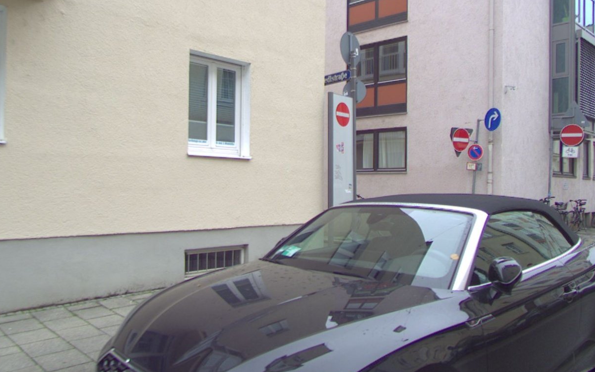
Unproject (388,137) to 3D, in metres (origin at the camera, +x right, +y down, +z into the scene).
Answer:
(2.80, -1.48, 15.89)

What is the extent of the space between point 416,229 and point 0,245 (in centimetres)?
399

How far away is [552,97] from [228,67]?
40.1 ft

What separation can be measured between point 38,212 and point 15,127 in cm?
88

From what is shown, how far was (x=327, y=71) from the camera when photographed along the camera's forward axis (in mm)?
8338

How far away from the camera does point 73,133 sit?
5.19 m

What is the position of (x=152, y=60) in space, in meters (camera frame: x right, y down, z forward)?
(-1.82, -1.51, 5.89)

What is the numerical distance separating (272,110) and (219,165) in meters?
1.32

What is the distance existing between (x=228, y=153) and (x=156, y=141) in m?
1.30

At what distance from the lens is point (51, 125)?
5004 millimetres

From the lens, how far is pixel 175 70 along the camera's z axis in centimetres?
617

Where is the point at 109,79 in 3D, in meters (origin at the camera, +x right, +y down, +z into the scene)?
(-2.20, -1.20, 5.48)

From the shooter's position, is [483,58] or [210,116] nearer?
[210,116]

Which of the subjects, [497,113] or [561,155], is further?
[561,155]

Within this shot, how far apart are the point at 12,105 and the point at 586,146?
1862cm

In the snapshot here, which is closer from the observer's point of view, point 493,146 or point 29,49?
point 29,49

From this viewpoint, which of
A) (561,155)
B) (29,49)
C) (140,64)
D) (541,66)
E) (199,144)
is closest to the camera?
(29,49)

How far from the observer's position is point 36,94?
16.0 ft

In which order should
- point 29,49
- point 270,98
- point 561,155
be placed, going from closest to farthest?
point 29,49
point 270,98
point 561,155

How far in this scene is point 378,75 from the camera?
19.4 meters

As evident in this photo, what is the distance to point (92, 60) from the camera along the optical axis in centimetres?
532

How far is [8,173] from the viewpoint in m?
4.68

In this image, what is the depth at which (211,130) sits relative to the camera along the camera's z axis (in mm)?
6842
